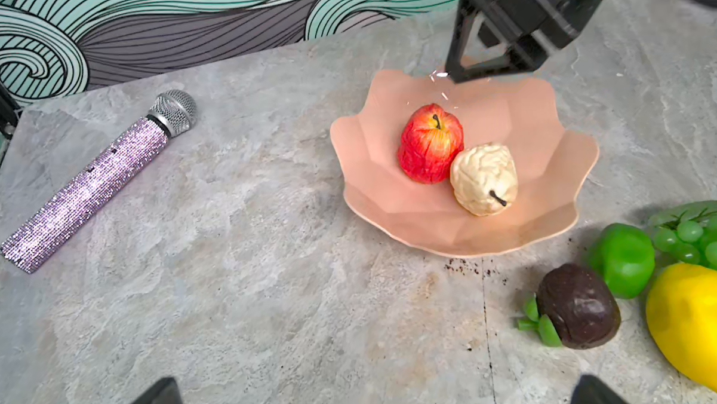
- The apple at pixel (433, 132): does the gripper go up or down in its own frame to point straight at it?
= down
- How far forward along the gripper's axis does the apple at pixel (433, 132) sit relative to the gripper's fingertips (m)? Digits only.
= 0.298
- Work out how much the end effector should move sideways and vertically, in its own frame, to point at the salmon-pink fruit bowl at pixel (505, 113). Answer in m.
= right 0.154; down 0.072
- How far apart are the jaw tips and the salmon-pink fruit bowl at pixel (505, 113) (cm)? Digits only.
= 40.9
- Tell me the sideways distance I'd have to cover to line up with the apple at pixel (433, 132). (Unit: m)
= right 0.061
